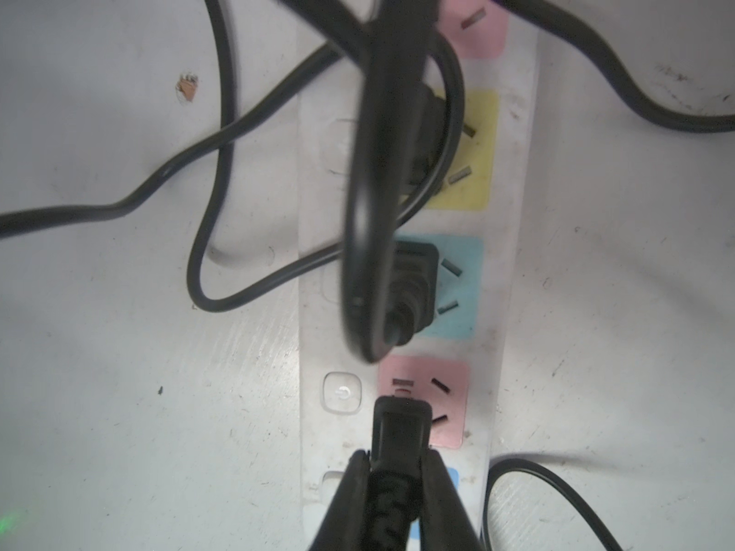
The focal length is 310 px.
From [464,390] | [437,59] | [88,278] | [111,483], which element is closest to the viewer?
[437,59]

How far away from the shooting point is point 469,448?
0.12 m

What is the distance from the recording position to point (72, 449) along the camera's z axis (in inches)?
7.18

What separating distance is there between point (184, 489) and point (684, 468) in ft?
0.85

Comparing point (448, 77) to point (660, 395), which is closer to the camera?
point (448, 77)

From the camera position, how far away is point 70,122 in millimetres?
150

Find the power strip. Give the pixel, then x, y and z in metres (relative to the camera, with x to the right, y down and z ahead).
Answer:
(320,343), at (-0.019, 0.026, 0.124)

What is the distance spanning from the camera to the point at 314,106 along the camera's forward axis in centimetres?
10.9

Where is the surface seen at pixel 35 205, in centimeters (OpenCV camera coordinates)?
(-17.0, -3.3, 16.0)

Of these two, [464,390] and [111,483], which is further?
[111,483]

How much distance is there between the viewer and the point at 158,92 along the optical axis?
0.467 ft

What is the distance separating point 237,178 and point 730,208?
20.5cm

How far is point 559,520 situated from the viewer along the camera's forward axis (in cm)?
15.0

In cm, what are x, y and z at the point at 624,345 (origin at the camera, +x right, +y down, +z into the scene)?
(11.3, 2.9, 13.4)

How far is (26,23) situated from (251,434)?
21.0 cm

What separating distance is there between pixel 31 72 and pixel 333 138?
0.16m

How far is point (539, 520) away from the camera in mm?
151

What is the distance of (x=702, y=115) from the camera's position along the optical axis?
11.7cm
